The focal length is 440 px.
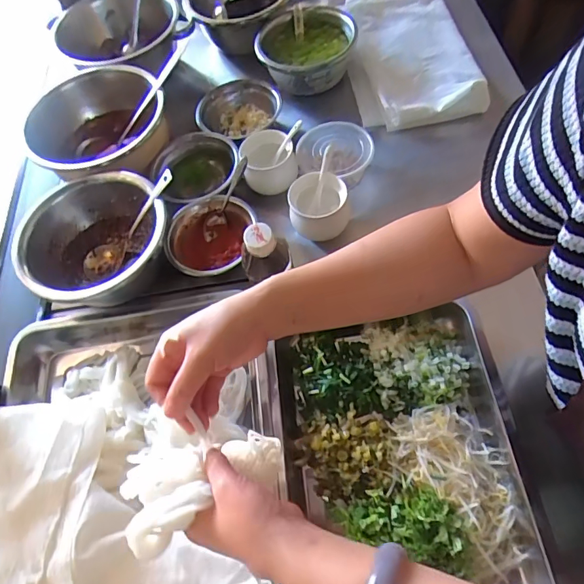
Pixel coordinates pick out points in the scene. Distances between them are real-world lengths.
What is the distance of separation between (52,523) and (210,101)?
0.67 m

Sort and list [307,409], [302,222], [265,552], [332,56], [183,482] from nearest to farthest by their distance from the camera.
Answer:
[265,552] → [183,482] → [307,409] → [302,222] → [332,56]

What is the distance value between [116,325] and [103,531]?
0.26 m

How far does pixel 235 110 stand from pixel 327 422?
0.59m

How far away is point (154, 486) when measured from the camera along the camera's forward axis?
351 millimetres

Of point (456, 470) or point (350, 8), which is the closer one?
point (456, 470)

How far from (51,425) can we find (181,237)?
0.30 meters

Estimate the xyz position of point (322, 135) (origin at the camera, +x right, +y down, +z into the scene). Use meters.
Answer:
(0.048, -0.246, 0.694)

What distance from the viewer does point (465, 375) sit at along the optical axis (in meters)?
0.53

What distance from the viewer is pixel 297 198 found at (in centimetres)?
64.2

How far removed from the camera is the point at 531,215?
0.31 m

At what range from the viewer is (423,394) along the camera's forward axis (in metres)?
0.53

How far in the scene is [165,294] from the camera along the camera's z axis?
65.9 centimetres

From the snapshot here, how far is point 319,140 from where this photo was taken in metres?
0.69

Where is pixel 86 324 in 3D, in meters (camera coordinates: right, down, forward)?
(-0.286, 0.045, 0.613)

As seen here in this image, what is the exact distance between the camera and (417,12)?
860mm

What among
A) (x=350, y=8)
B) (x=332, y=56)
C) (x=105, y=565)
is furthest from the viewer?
(x=350, y=8)

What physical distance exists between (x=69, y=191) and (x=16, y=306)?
206 mm

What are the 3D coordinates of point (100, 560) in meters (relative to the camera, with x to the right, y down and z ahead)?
(-0.194, 0.272, 0.446)

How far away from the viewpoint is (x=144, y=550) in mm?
337

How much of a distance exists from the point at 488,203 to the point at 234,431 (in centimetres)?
36.7

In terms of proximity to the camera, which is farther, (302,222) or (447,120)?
(447,120)

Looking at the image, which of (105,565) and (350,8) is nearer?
(105,565)
